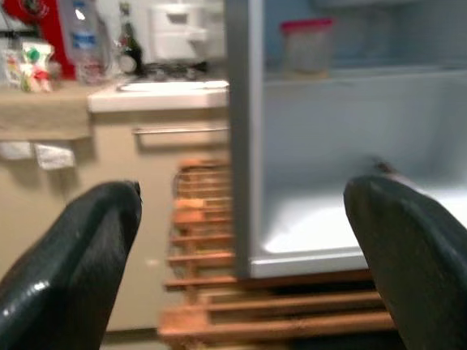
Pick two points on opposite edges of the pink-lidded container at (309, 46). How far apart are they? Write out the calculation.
True span ≈ 5.8 cm
Opposite edges: (284, 46), (331, 46)
Span in pixels = 331 − 284 = 47 px
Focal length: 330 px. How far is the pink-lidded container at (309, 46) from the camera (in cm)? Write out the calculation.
Depth = focal length × true span / span in pixels = 330 × 5.8 / 47 = 40.7 cm
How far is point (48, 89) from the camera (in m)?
0.77
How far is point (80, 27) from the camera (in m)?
0.83
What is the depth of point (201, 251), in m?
0.46
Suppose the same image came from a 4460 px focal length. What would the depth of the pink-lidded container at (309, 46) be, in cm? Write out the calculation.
Depth = focal length × true span / span in pixels = 4460 × 5.8 / 47 = 550.4 cm
